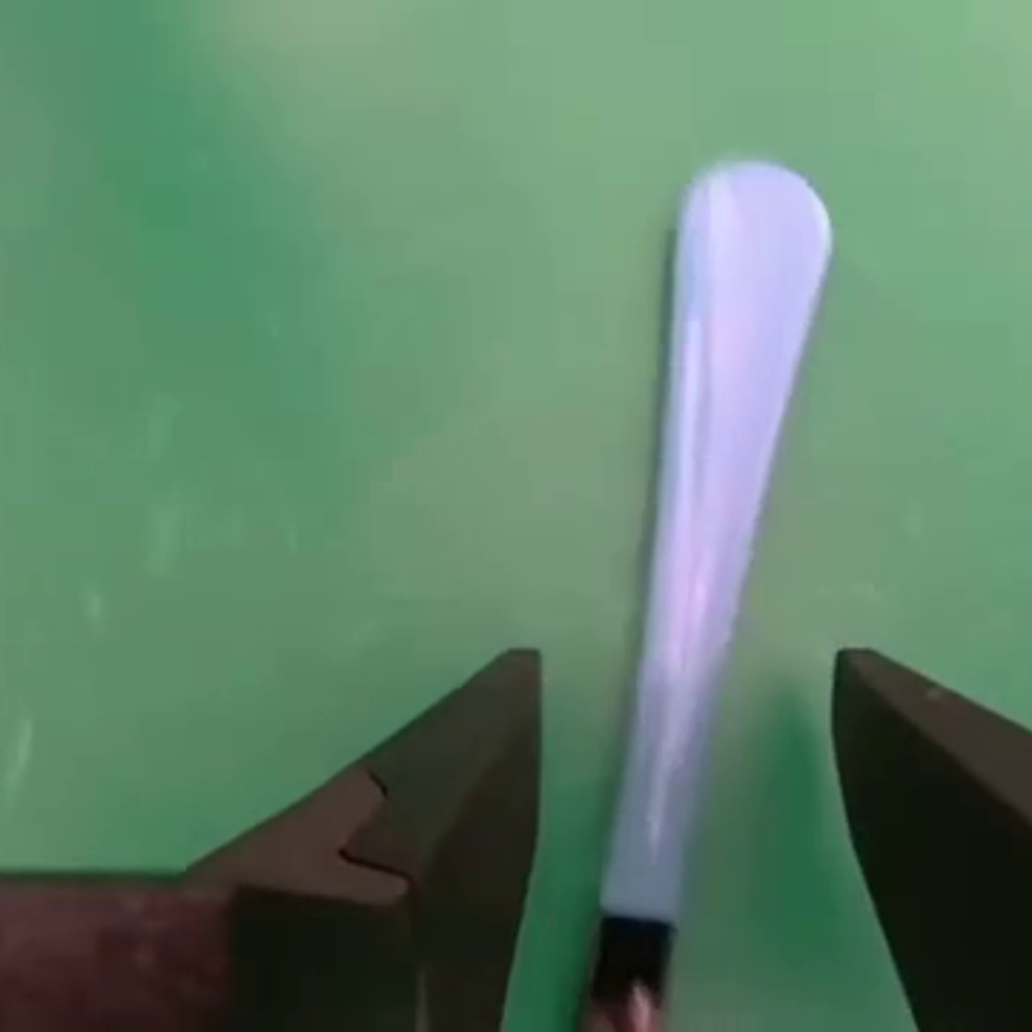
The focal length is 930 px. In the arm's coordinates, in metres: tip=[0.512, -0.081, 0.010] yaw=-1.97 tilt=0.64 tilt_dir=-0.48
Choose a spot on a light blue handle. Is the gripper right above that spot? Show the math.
Light blue handle: pixel (706, 517)
Going straight down, the gripper lands at: (681, 686)
Error right in the picture ~ 0.004 m
Error up in the picture ~ 0.022 m
Picture right, in the arm's axes = (cos(yaw), sin(yaw)) = (cos(-1.97), sin(-1.97)) = (-0.389, -0.921)
Picture up, in the arm's axes = (-sin(yaw), cos(yaw)) = (0.921, -0.389)
Move = error right * picture right + error up * picture up = 0.004 * (-0.389, -0.921) + 0.022 * (0.921, -0.389) = (0.019, -0.012) m
New position = tip + move = (0.512, -0.081) + (0.019, -0.012) = (0.531, -0.093) m
Distance to move = sqrt(0.019**2 + (-0.012)**2) = 0.022 m
Lined up (within 0.02 m)? 0.022 >= 0.02, so no
